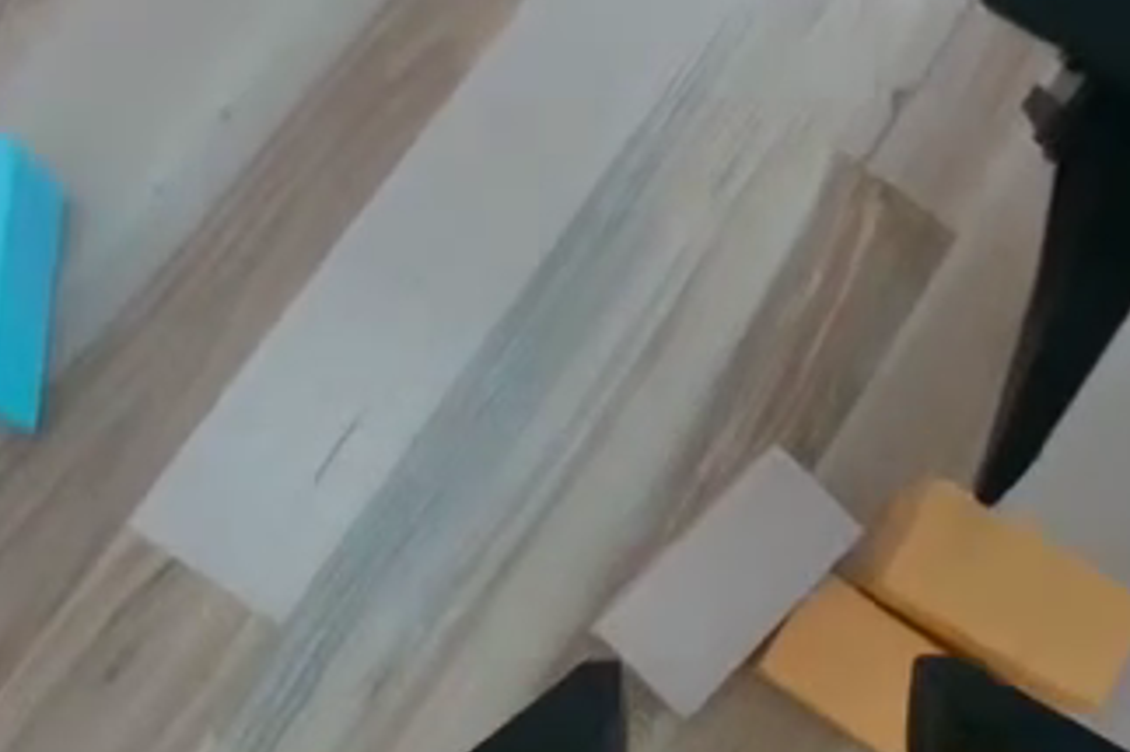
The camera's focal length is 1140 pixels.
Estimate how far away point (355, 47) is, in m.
0.291
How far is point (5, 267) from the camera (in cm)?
24.5
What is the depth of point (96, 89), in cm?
28.0
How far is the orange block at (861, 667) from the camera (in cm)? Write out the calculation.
Actual span ≈ 3.0 cm
Opposite edges: (827, 720), (894, 617)
Apparent span = √((894 - 827)² + (720 - 617)²) = 123 px
Depth = focal length · actual span / apparent span = 1140 · 3.0 / 123 = 27.8 cm
